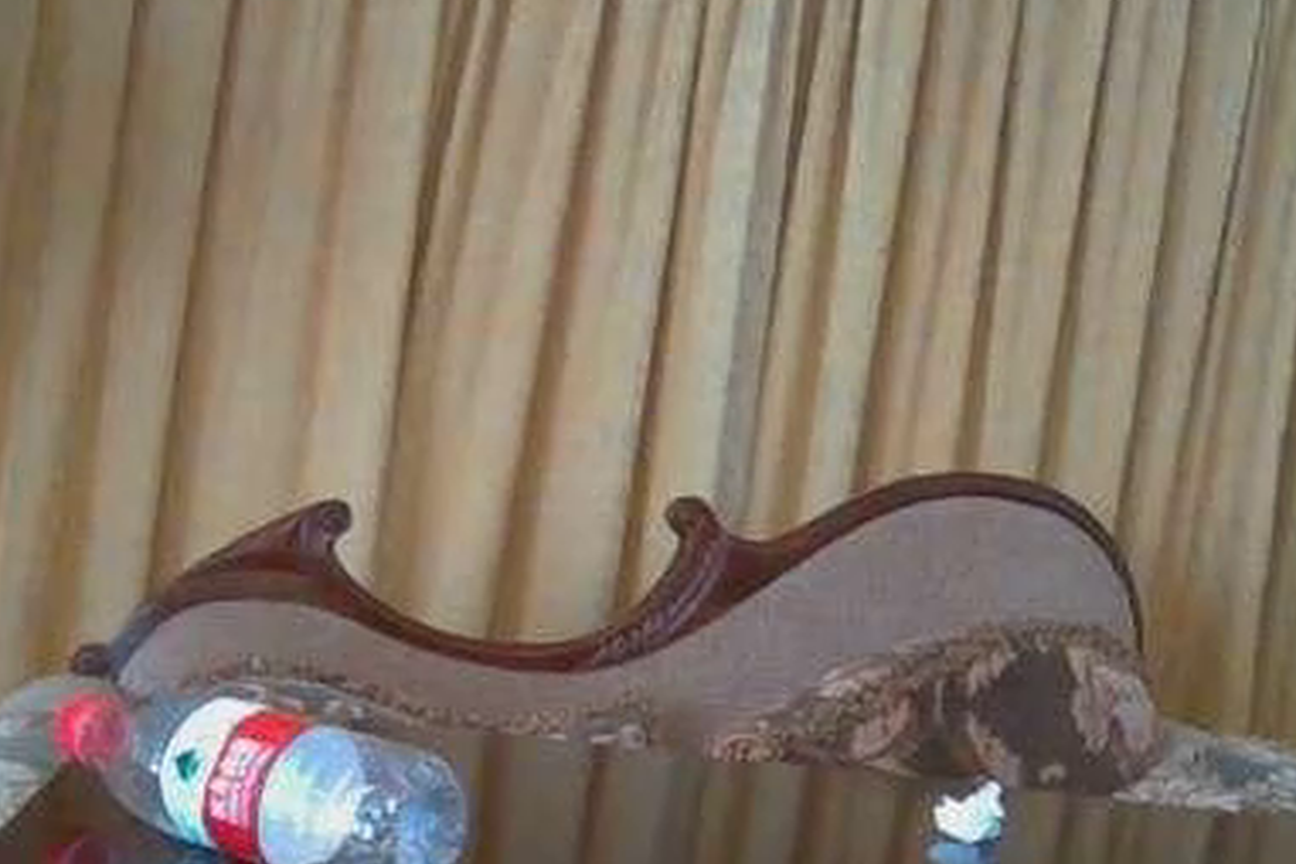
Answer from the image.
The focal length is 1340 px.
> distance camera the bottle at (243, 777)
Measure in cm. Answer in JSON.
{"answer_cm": 53.8}
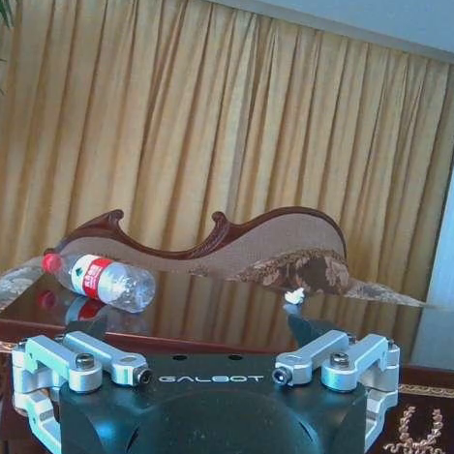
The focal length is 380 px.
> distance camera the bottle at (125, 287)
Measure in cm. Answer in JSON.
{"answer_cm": 53.8}
